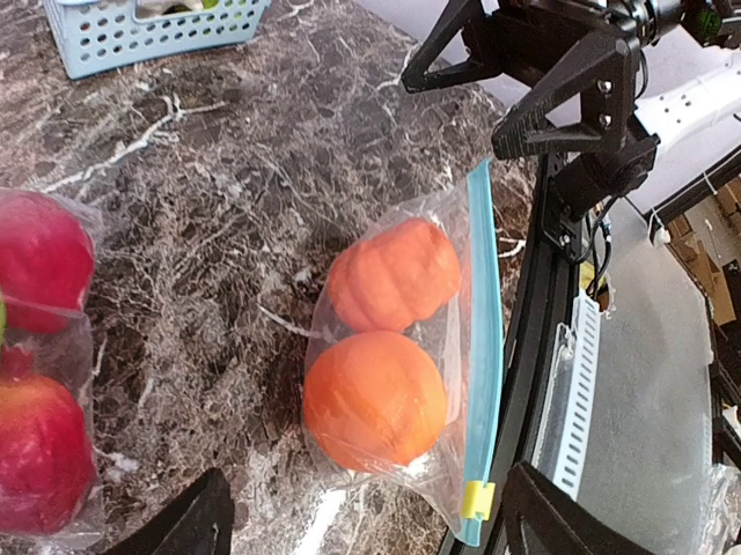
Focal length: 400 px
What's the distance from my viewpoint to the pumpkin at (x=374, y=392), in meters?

0.173

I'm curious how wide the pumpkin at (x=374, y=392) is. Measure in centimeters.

6.9

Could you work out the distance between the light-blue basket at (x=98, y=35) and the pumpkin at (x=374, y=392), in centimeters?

32.4

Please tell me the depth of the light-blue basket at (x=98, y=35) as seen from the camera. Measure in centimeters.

22.2

